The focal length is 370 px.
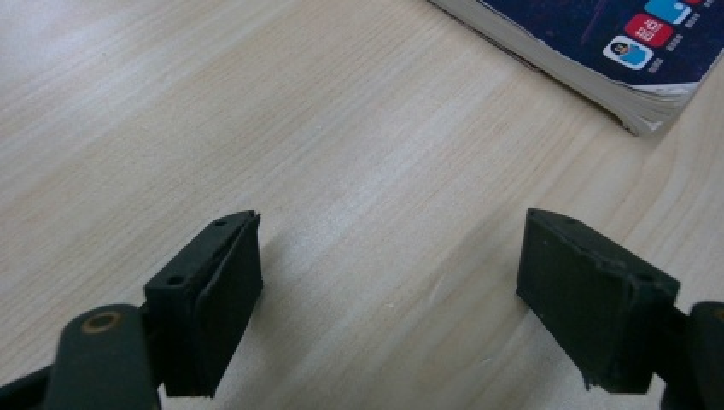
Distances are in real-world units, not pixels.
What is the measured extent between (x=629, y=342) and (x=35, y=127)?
0.570 feet

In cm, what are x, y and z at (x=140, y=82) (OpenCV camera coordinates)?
(-7.9, -4.4, 13.1)

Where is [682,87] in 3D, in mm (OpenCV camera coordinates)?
(99, -36, 114)

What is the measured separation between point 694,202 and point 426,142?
8.5 centimetres

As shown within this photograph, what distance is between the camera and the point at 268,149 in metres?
0.121

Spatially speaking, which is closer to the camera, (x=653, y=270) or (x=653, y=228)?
(x=653, y=270)

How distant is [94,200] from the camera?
4.50 inches

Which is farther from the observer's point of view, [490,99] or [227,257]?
[490,99]

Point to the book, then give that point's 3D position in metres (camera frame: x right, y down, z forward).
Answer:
(615, 58), at (0.083, -0.048, 0.120)

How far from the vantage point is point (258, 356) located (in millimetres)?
98

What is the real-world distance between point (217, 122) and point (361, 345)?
0.086 metres

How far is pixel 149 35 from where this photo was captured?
0.139 meters

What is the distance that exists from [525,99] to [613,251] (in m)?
0.077

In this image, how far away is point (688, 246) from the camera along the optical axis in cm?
10.9

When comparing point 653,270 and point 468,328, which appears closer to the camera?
point 653,270

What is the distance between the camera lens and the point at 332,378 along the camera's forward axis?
3.79 inches

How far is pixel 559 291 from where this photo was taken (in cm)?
7.6

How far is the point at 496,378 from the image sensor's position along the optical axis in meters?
0.096
